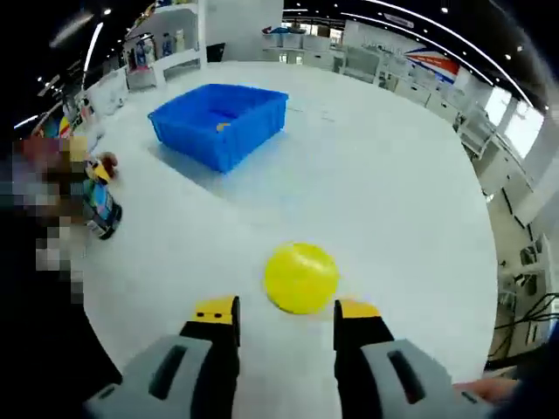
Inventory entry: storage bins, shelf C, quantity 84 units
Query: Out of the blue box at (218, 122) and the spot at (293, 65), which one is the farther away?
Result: spot at (293, 65)
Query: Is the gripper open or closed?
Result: The gripper is open.
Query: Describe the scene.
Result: A two-fingered gripper reaches over a white table toward a round yellow object. A blue bin sits farther back, with assorted items along the left edge. The background is a large room with a dark ceiling, strip lights and white furniture.
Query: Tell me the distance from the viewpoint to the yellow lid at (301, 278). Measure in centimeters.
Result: 17
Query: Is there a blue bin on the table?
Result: Yes, there is.
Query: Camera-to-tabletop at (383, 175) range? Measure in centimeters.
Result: 28
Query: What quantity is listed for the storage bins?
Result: The listed quantity is 84 units.
